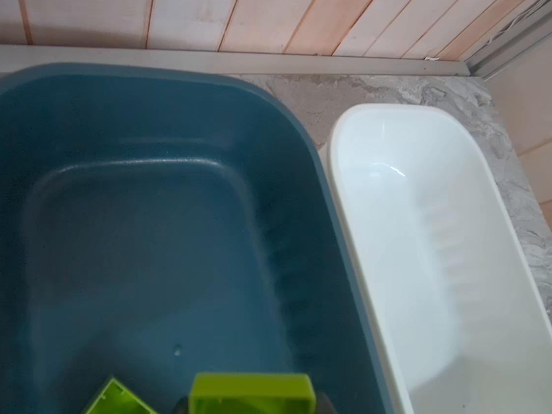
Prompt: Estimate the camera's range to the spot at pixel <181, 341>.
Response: 17.8 cm from the camera.

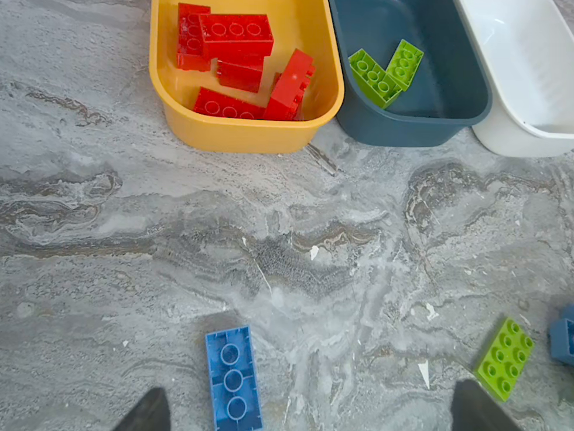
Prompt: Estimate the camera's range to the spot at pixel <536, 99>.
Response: 49.2 cm from the camera.

